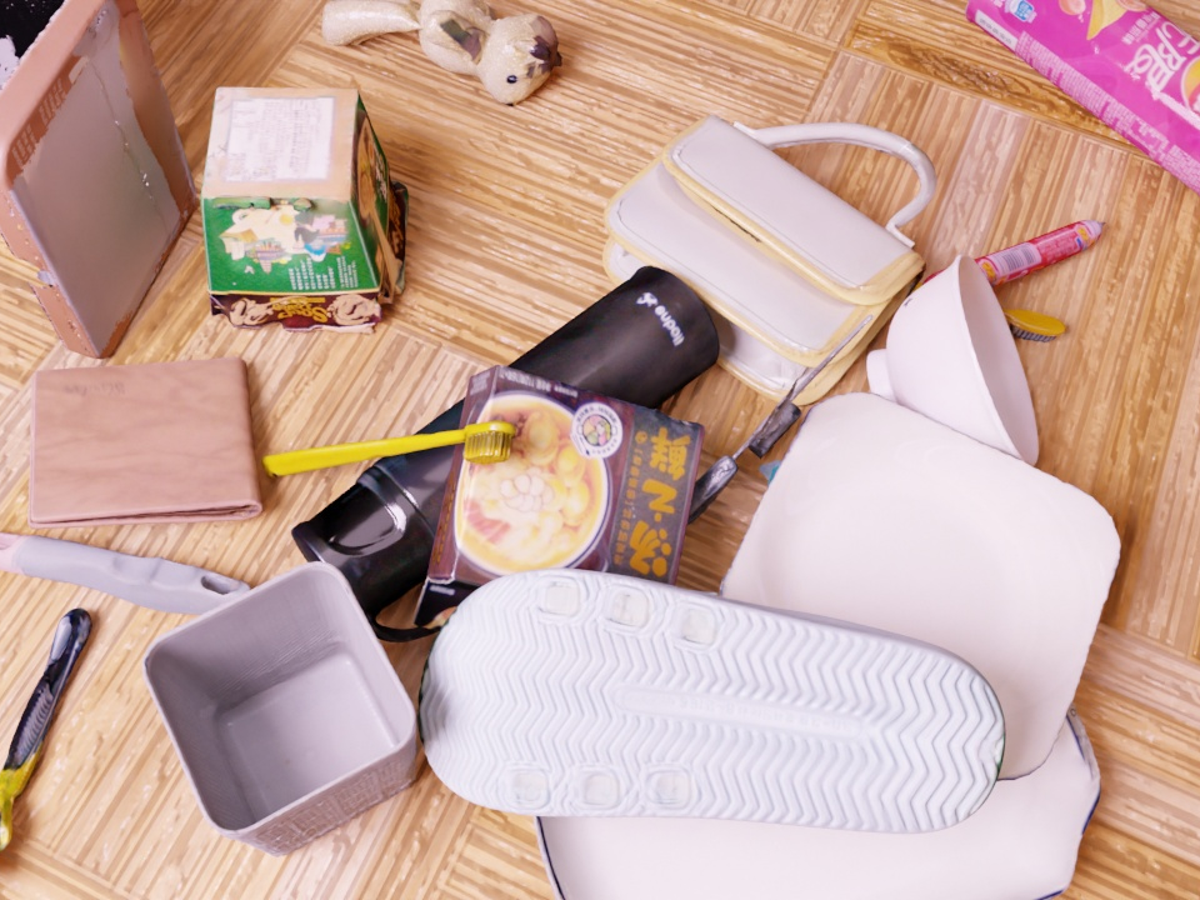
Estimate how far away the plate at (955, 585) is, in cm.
55.4
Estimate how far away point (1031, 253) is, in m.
0.674
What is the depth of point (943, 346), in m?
0.591
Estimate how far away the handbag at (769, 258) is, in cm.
66.6
